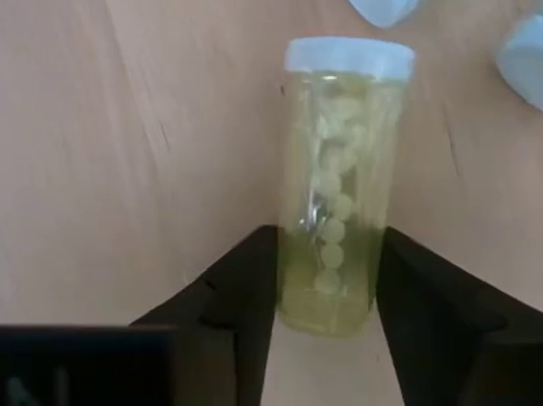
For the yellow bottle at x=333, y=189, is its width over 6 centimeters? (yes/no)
no
